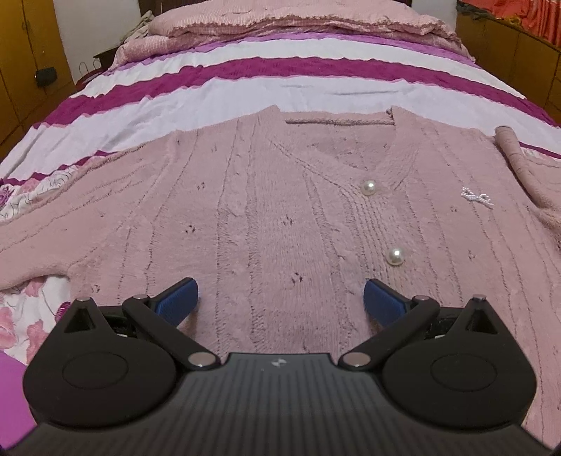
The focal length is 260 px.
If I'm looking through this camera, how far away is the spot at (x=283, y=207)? Roughly 19.8 cm
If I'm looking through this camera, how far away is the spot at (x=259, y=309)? Roughly 14.6 cm
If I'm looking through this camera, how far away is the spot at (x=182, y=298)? Roughly 11.9 cm
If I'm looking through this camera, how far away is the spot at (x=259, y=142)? Roughly 25.7 cm
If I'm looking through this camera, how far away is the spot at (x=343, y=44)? Roughly 65.5 cm
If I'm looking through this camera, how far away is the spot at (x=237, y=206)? Roughly 20.2 cm
